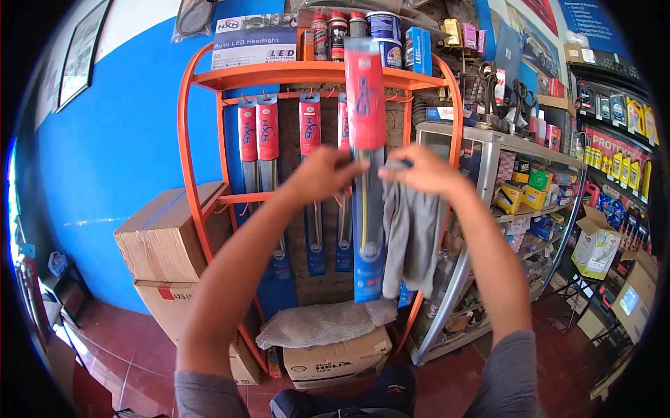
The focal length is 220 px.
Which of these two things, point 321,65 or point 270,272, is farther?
point 270,272

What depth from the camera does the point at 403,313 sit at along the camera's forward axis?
97.8 centimetres

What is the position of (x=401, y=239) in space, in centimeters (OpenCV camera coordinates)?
(12.1, 5.9, 39.6)

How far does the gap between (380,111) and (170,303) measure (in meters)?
0.70

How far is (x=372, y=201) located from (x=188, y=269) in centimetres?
46.5

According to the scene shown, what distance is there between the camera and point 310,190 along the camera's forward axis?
0.975 feet

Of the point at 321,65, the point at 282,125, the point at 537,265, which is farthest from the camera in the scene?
the point at 537,265

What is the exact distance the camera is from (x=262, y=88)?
589 millimetres

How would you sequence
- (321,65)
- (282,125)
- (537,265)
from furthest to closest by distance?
1. (537,265)
2. (282,125)
3. (321,65)

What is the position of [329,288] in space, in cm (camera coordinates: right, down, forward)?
(-4.3, 40.2, 102.7)

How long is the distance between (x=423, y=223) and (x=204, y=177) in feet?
2.43

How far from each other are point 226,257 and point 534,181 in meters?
1.07

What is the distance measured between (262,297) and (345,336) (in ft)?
1.51

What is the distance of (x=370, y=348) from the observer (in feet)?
2.17

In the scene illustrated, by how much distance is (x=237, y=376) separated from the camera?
2.140ft

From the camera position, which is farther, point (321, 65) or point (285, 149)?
point (285, 149)

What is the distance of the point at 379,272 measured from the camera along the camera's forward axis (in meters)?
0.45

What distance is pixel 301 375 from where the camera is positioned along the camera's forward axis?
2.118 ft

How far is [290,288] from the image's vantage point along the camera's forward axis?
967 millimetres

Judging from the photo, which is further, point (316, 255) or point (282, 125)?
point (316, 255)

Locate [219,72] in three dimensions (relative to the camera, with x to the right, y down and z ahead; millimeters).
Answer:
(-279, -320, 372)

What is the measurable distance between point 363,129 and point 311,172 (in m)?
0.12

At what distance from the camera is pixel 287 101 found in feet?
2.16
